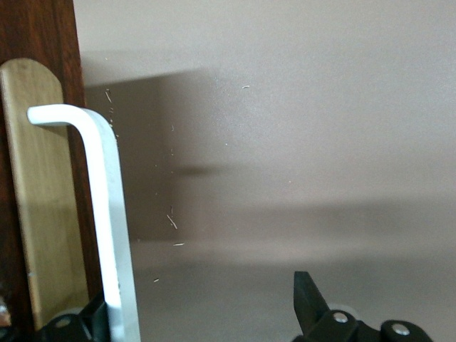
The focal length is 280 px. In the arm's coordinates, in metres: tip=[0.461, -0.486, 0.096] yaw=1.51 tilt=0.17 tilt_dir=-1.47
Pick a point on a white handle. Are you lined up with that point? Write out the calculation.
White handle: at (107, 214)
Where the gripper would land: (237, 225)
Offset right in the picture ≈ -0.028 m
Offset up in the picture ≈ 0.052 m
Picture right, in the arm's axes = (cos(yaw), sin(yaw)) = (cos(1.51), sin(1.51)) = (0.061, 0.998)
Picture up, in the arm's axes = (-sin(yaw), cos(yaw)) = (-0.998, 0.061)
Move = offset right × picture right + offset up × picture up = -0.028 × (0.061, 0.998) + 0.052 × (-0.998, 0.061) = (-0.054, -0.025) m
Goal = tip + move = (0.461, -0.486) + (-0.054, -0.025) = (0.407, -0.511) m
Length of the move = √((-0.054)² + (-0.025)²) = 0.060 m
Lined up (within 0.02 m)? 0.060 ≥ 0.02, so no
